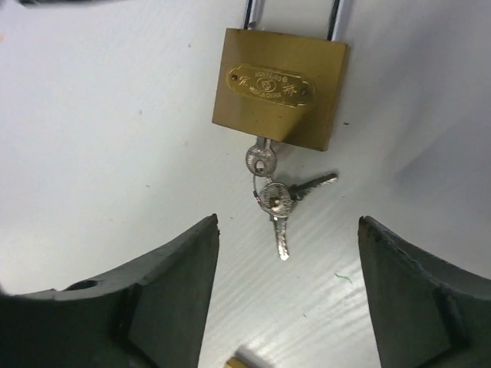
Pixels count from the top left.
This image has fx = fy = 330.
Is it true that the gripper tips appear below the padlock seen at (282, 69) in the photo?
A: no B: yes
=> B: yes
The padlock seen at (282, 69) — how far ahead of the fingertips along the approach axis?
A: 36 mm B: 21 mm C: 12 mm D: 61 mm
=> D: 61 mm
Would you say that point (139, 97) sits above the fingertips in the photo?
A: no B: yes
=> B: yes
